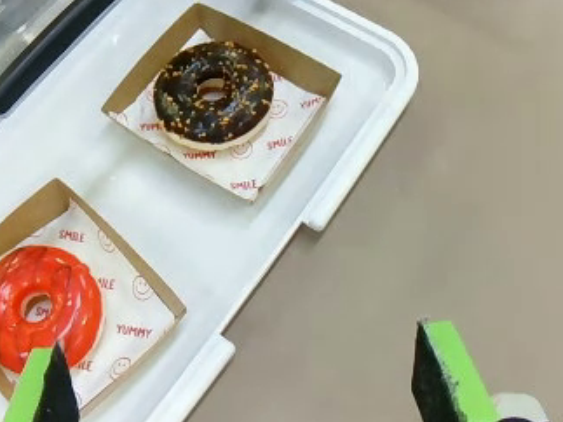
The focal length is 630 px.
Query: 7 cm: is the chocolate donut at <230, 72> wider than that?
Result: yes
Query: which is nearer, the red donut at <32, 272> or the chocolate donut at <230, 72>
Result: The red donut, it seems.
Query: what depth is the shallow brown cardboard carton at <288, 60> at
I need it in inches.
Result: Depth: 19.9 in.
